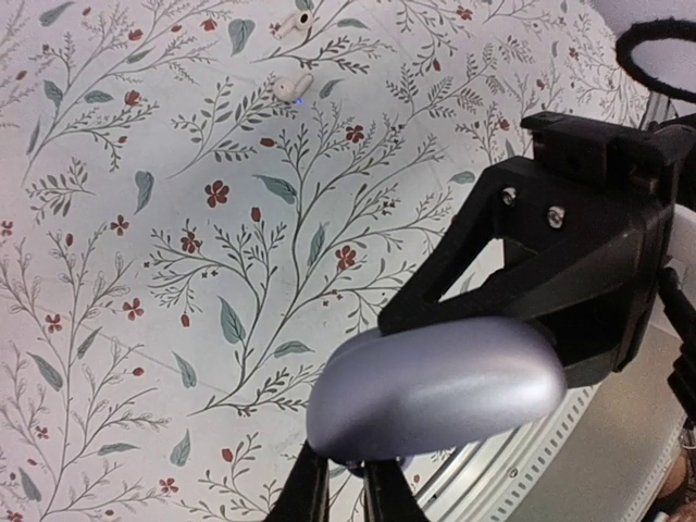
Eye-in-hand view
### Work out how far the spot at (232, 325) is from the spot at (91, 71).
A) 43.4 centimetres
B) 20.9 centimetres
B

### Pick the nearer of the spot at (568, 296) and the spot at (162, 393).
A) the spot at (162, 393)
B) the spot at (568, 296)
B

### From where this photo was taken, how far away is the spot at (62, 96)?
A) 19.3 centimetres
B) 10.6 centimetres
A

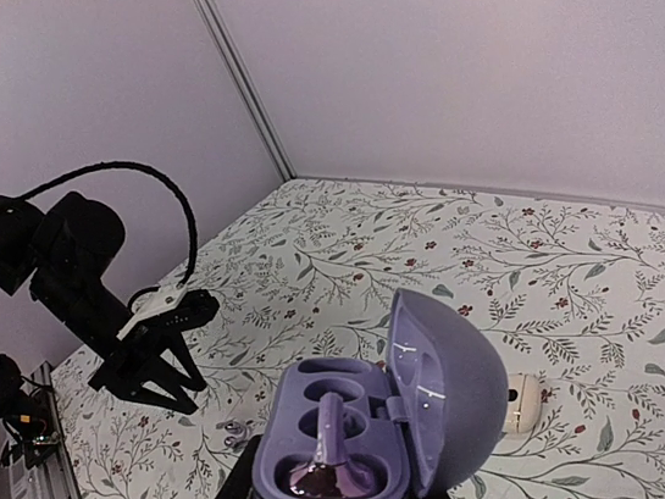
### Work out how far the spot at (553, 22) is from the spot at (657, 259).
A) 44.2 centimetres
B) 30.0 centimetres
B

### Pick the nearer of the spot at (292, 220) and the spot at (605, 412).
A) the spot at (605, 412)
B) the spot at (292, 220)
A

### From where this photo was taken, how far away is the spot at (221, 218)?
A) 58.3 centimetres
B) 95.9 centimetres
B

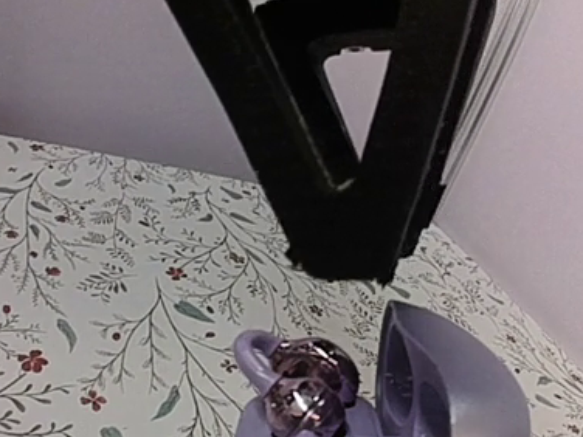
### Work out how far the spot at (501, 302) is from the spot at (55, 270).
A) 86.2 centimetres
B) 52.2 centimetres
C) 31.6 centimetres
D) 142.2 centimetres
B

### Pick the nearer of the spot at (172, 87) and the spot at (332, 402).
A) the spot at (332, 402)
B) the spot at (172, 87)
A

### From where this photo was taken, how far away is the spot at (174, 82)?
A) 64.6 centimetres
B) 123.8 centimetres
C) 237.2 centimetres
A

